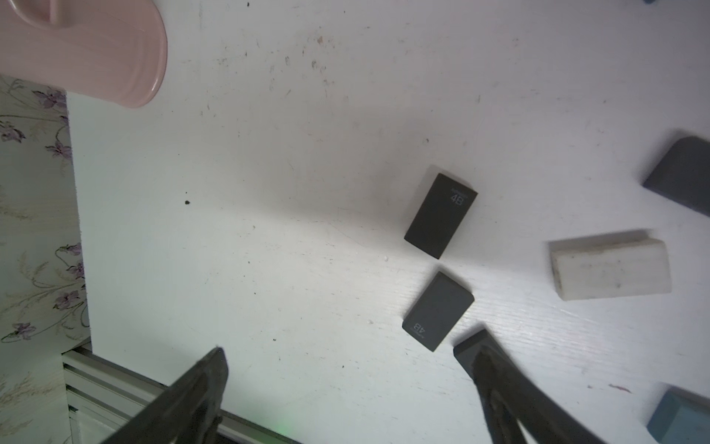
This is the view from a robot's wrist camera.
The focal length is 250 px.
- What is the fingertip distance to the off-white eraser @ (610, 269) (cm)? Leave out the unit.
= 14
